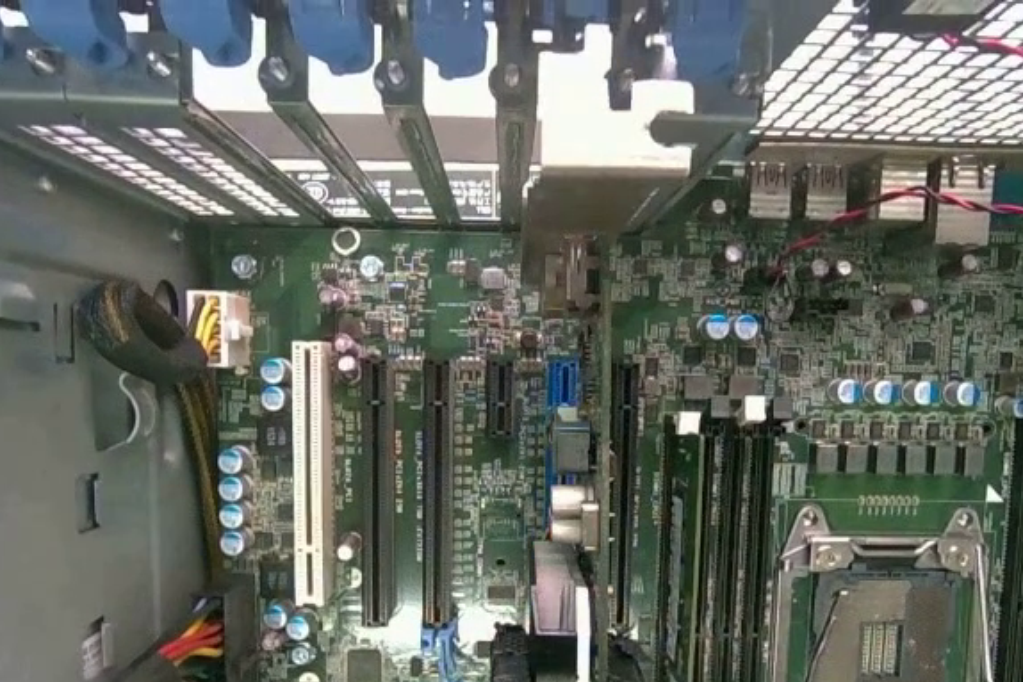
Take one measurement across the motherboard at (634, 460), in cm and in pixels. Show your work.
Actual size ≈ 27.5 cm
Opposite edges: (219, 437), (1013, 482)
Apparent size = √((1013 - 219)² + (482 - 437)²) = 795 px
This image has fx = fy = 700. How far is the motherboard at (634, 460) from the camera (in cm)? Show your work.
Depth = focal length × actual size / apparent size = 700 × 27.5 / 795 = 24.2 cm
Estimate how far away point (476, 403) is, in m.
0.24
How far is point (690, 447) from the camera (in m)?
0.22
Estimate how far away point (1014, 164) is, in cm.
20.9
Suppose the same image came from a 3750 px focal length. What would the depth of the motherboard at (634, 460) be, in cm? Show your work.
Depth = focal length × actual size / apparent size = 3750 × 27.5 / 795 = 129.7 cm
